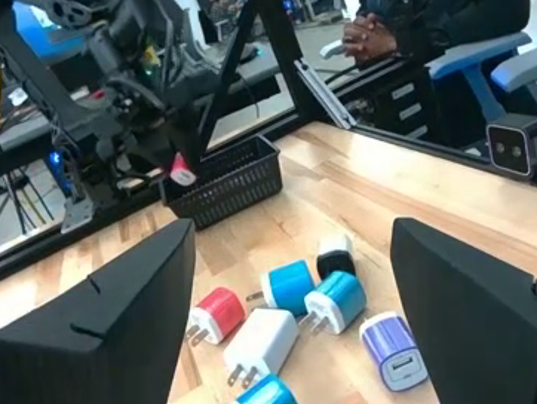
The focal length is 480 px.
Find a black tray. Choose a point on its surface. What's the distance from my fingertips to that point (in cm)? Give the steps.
Where the fingertips would meet: pixel (296, 235), depth ≈ 11.0 cm
Black tray: pixel (236, 177), depth ≈ 58.0 cm
Forward = object depth − fingertip depth = 58.0 − 11.0 = 47.0 cm
Right of the fingertips ≈ -2.9 cm
Down from the fingertips ≈ 1.2 cm
Total distance = √(forward² + right² + down²) = √(47.0² + (-2.9)² + 1.2²) = 47.1 cm
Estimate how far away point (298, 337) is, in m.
0.348
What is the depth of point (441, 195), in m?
0.452
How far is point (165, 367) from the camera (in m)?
0.082
